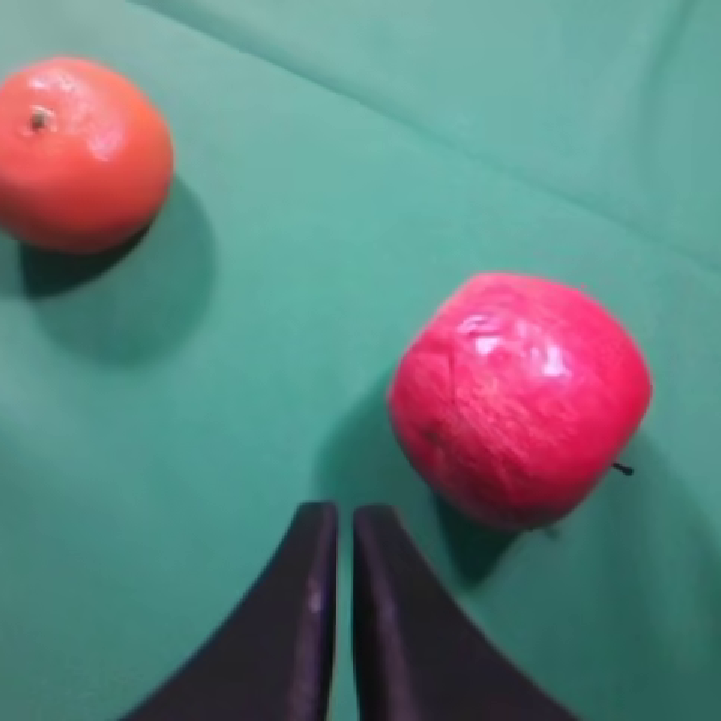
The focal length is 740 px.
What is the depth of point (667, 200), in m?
0.301
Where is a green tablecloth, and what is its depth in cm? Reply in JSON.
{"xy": [313, 197], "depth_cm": 31.6}
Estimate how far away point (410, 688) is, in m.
0.070
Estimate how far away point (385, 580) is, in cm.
9.2
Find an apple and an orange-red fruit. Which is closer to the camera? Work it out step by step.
Apple: pixel (520, 397), depth ≈ 20.6 cm
Orange-red fruit: pixel (68, 150), depth ≈ 26.9 cm
Depths: 20.6 < 26.9
Answer: apple
